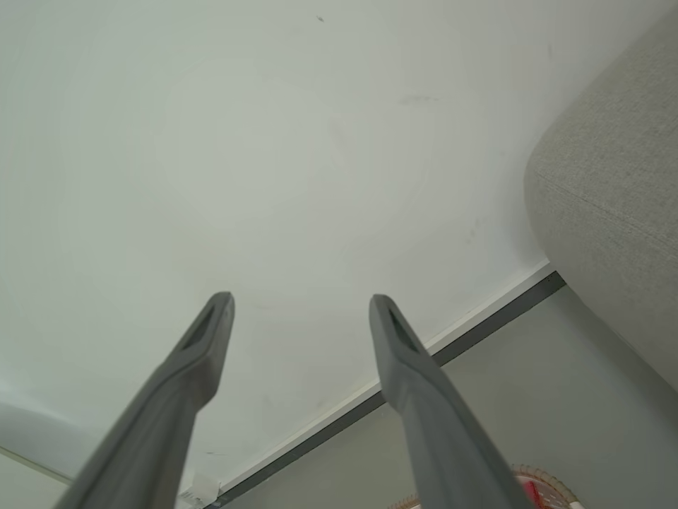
The distance from the camera to pixel (37, 227) comes out to 21.6 in.
Measured from the camera, the closer of pixel (540, 437) and pixel (151, 359) is pixel (540, 437).
Pixel (579, 155) is at a depth of 13.3 in.
Pixel (623, 440) lies at a distance from pixel (151, 359) of about 32.1 in.
Between pixel (70, 344) and pixel (629, 22), the one lying at greater depth is pixel (70, 344).
From the lens, pixel (623, 440) is about 17.4 in away.
A straight line from pixel (629, 22) to pixel (37, 227) would be 37.2 in long.
The 3D distance between pixel (540, 437) and pixel (70, 344) comes to 35.3 in.
